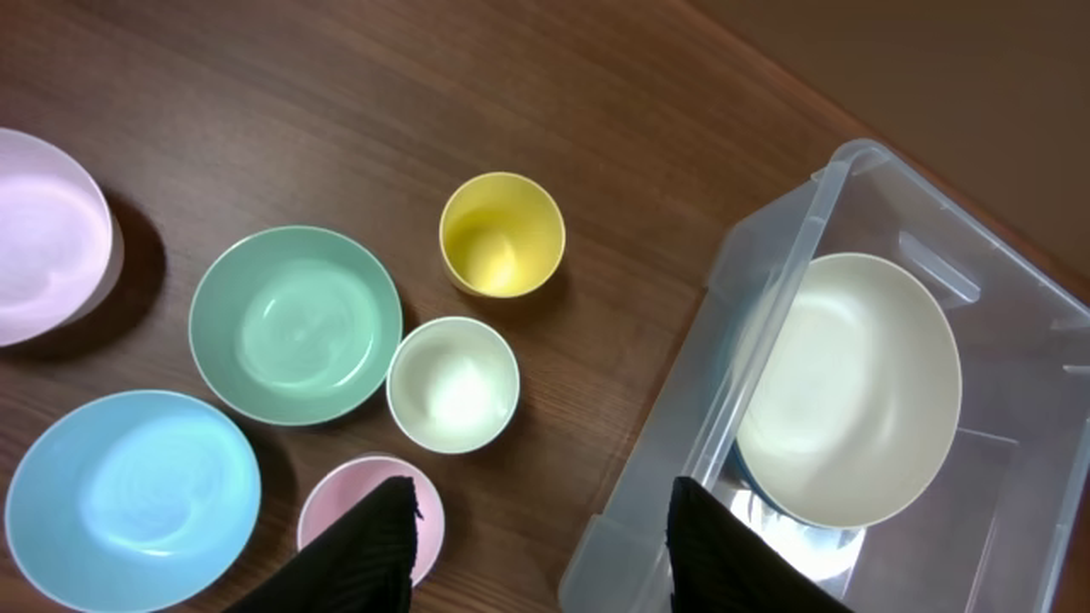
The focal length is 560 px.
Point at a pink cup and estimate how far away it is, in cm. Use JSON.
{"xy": [62, 249], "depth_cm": 33.8}
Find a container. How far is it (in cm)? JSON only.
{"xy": [966, 554], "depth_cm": 41.3}
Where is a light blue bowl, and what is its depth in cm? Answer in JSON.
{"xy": [133, 494], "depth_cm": 33.6}
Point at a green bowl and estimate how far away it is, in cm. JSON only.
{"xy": [297, 305], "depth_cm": 37.3}
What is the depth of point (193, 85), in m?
0.370
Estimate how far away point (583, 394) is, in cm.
42.4
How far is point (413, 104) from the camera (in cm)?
41.1
